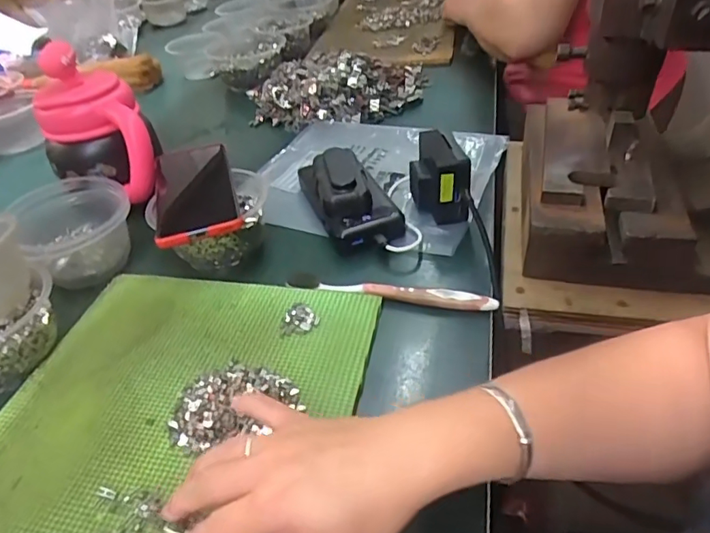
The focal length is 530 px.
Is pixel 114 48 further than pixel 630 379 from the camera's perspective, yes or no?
Yes

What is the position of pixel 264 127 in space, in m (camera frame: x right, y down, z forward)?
(-0.137, -0.209, 0.794)

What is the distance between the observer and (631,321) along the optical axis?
436 millimetres

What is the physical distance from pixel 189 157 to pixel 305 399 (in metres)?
0.323

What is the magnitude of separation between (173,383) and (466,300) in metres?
0.240

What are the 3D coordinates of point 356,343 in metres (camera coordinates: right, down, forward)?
(0.001, 0.061, 0.415)

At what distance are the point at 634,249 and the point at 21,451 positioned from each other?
1.602ft

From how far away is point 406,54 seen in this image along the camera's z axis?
3.085ft

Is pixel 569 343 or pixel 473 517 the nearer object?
pixel 473 517

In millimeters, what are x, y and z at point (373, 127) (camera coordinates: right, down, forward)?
(26, -191, 725)

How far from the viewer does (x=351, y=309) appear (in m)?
0.447

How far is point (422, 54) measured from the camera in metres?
0.939

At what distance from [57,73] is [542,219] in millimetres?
510

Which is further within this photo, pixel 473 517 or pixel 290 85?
pixel 290 85

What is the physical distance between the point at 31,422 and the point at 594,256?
0.462 m

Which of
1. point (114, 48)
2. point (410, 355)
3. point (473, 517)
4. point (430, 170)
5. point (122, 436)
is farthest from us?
point (114, 48)

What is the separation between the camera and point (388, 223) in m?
0.511

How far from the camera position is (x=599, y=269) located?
0.455 m

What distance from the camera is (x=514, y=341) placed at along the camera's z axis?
469mm

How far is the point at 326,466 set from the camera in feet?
0.865

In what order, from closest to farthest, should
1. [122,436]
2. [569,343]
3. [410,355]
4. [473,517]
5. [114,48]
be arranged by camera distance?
1. [473,517]
2. [122,436]
3. [410,355]
4. [569,343]
5. [114,48]

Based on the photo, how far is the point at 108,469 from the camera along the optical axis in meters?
0.349

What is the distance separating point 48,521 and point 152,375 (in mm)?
116
